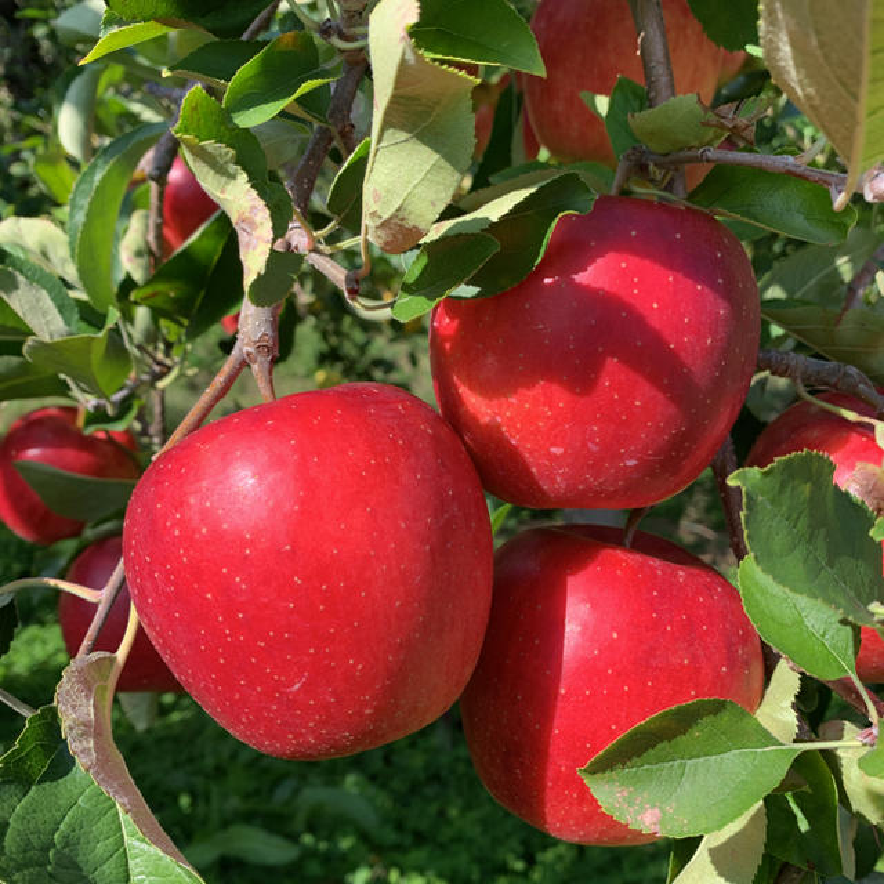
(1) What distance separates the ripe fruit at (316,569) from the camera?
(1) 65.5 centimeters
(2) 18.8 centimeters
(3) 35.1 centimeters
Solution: (3)
